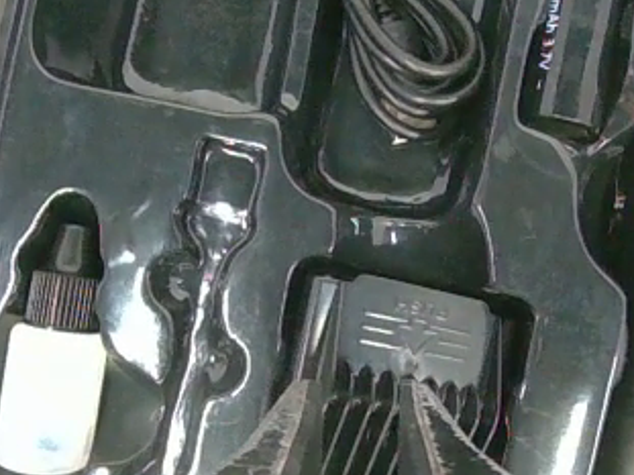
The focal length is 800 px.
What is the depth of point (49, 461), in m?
0.17
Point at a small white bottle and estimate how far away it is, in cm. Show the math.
Location: (51, 390)
Endpoints: (9, 344), (104, 359)
Size in the image = sqrt((104 - 9)**2 + (359 - 344)**2) = 96 px
Physical size ~ 2.0 cm
Distance = focal length * physical size / size in the image = 800 * 2.0 / 96 = 16.7 cm
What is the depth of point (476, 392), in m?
0.17
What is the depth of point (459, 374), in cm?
17.5
